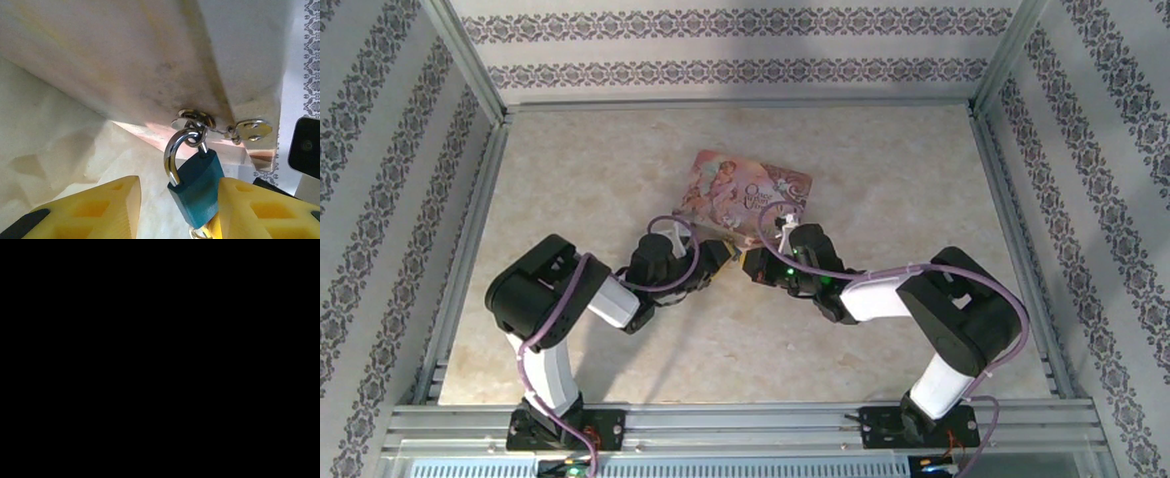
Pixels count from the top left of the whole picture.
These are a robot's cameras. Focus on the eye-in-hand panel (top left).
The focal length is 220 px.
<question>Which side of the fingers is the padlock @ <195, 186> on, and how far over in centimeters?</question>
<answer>Right by 0.7 centimeters</answer>
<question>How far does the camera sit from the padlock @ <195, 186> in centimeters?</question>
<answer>Around 9.1 centimeters</answer>
